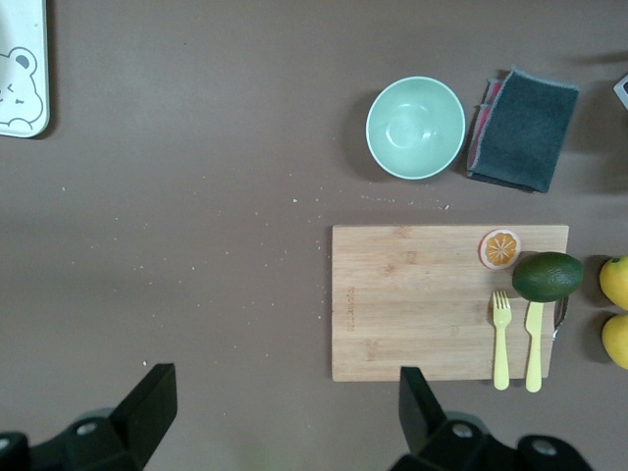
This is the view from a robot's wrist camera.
**Estimate the left/right move needed to align the gripper with the wooden cutting board at 413,287. (Unit: centimetres)**
Close to 15.2 centimetres right.

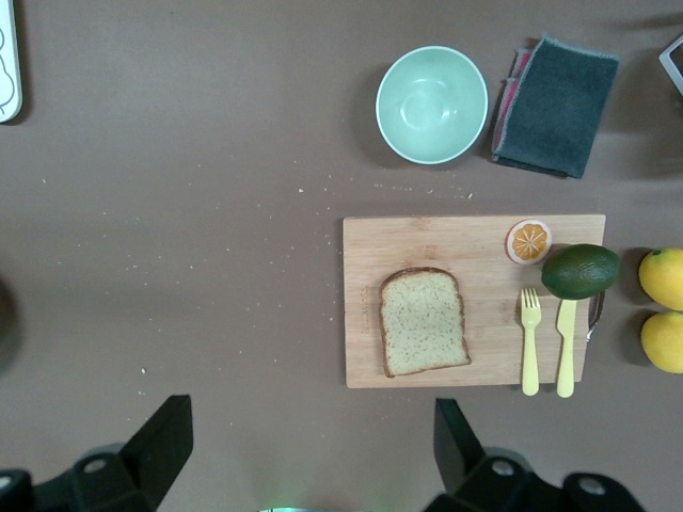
**Estimate the left/right move needed to align the gripper with the yellow fork at 529,303. (Unit: centimetres)**
Close to 25.5 centimetres right.

